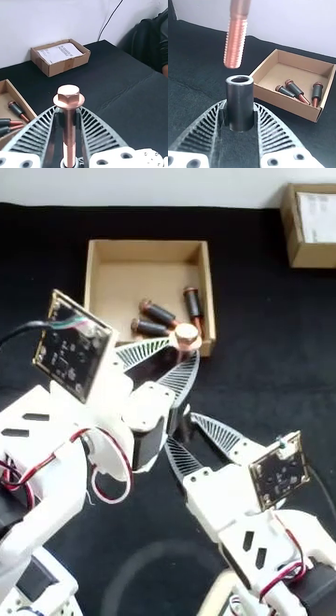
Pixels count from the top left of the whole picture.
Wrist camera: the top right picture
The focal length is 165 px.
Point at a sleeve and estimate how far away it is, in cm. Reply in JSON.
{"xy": [238, 90], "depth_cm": 11.2}
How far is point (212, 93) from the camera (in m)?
0.379
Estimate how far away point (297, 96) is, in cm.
35.7
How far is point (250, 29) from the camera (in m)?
0.590
